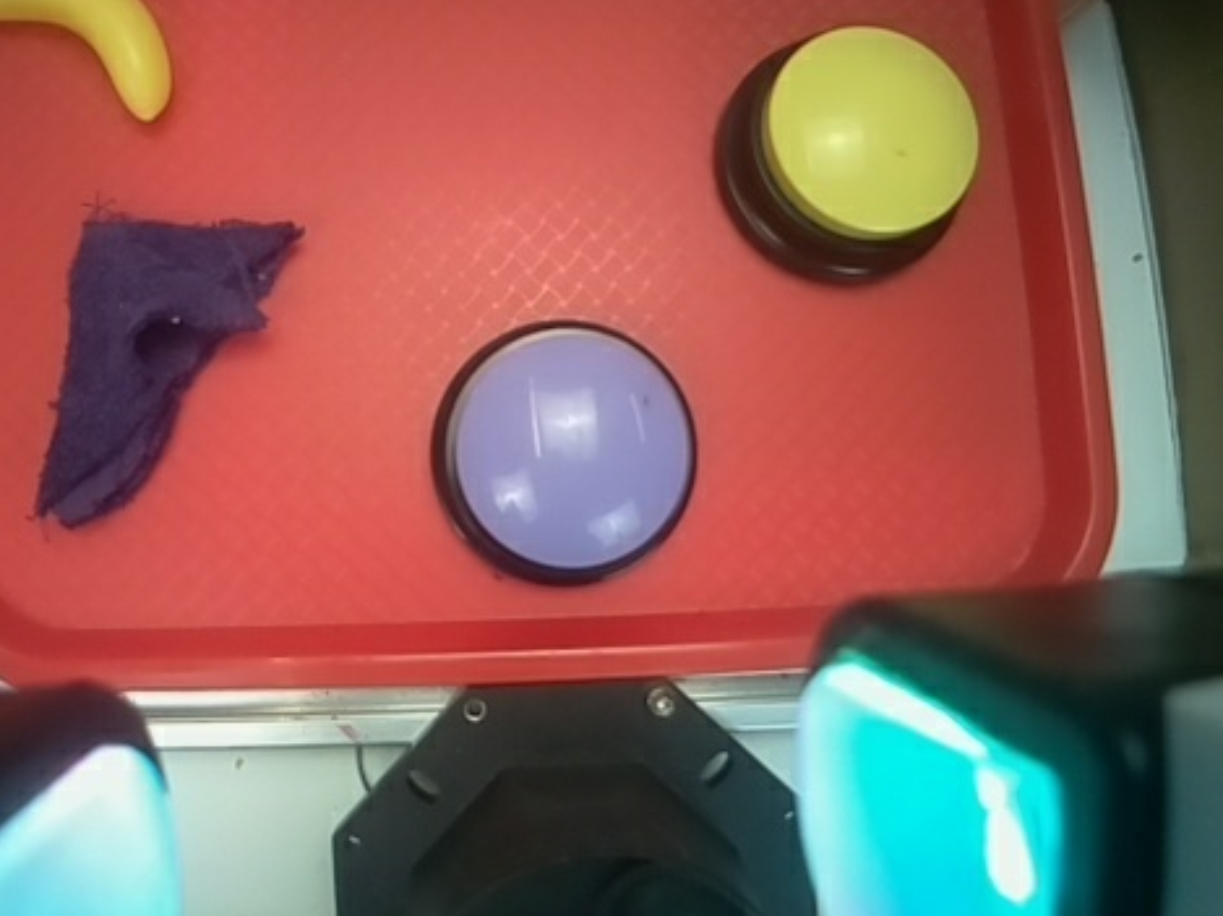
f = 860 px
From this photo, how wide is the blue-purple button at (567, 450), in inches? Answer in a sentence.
The blue-purple button at (567, 450) measures 3.3 inches across.

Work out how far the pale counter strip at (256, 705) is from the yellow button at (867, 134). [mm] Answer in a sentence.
As the crow flies, the pale counter strip at (256, 705) to the yellow button at (867, 134) is 274 millimetres.

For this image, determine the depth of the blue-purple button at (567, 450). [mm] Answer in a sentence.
In camera coordinates, the blue-purple button at (567, 450) has a depth of 263 millimetres.

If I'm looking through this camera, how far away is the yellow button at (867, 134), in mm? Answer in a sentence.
The z-distance from the camera to the yellow button at (867, 134) is 269 millimetres.

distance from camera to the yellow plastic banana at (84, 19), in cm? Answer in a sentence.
The z-distance from the camera to the yellow plastic banana at (84, 19) is 28.9 centimetres.

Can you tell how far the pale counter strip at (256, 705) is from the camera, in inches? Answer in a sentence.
Relative to the camera, the pale counter strip at (256, 705) sits at a depth of 11.3 inches.

